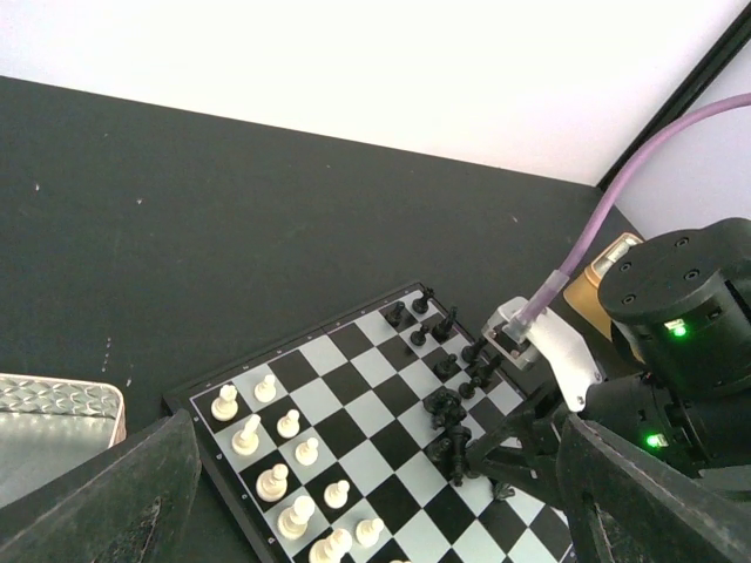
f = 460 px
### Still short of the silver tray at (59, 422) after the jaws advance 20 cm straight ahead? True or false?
false

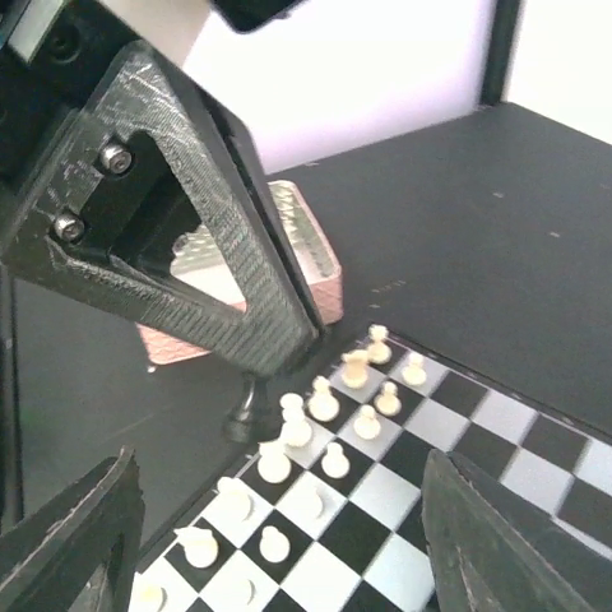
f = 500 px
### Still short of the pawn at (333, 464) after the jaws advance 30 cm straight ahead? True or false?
false

